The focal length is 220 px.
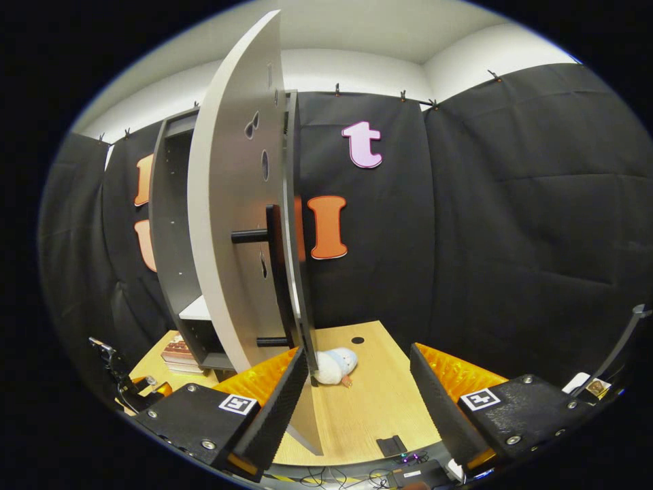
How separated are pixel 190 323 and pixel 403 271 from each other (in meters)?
0.39

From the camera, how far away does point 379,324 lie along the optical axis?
39.9cm

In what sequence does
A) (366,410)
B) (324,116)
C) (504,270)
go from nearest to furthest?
(366,410)
(504,270)
(324,116)

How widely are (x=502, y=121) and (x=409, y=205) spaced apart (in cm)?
26.5

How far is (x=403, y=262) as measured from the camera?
0.42 m

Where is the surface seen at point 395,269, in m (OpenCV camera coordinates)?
(0.138, 0.055, 0.419)

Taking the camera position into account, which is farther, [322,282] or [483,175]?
[322,282]

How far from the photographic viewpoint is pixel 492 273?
0.928ft

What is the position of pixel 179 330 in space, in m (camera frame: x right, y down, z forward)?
(-0.182, 0.112, 0.201)

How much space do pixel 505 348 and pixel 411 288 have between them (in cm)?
24.3

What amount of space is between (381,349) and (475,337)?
19.2 centimetres

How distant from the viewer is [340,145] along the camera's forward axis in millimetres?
383

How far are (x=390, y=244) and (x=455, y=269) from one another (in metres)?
0.14

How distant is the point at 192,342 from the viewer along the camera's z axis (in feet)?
0.69

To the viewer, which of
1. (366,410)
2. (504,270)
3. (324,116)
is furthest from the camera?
(324,116)

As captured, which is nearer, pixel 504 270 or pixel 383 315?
pixel 504 270

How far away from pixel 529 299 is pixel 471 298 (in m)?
0.12

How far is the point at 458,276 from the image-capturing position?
36.1cm

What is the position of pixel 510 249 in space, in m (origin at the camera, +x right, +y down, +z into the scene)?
(0.278, 0.006, 0.246)

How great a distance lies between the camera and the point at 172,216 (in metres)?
0.21

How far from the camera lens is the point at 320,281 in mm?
415

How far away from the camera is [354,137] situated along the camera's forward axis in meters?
0.38

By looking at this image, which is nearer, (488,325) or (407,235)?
(488,325)
